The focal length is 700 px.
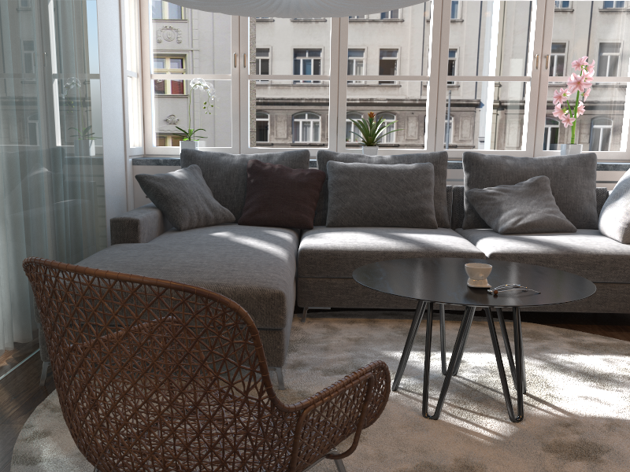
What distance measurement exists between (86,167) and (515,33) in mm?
52960

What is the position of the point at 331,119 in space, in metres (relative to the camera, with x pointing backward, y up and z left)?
(-4.96, 0.81, -0.12)

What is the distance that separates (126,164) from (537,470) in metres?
3.32

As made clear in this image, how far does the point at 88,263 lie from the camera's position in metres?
2.90

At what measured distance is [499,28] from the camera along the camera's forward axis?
5264cm

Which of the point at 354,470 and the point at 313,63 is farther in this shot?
the point at 313,63

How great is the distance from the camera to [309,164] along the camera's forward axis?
4.44m

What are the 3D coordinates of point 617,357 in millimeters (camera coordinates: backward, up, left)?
(-3137, -545, -1352)

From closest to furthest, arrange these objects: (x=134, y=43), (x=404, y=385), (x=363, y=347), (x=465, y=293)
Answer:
(x=465, y=293) → (x=404, y=385) → (x=363, y=347) → (x=134, y=43)

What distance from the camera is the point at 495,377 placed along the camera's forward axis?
2.85m

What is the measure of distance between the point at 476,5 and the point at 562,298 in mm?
57041

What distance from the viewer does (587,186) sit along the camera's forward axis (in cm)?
435

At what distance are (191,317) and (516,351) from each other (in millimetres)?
1528

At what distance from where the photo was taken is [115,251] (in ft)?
10.5

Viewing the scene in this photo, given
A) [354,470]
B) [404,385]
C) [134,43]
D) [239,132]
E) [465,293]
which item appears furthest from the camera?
[134,43]

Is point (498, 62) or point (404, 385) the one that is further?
point (498, 62)

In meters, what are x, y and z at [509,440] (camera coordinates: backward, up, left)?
(-2.24, -0.66, -0.63)

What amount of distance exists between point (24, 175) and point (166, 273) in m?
0.81

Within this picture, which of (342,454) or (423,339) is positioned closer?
(342,454)

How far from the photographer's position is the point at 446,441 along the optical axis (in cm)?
222

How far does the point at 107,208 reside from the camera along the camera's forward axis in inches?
163

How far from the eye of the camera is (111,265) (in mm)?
2855

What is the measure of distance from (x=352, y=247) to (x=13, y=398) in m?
1.78
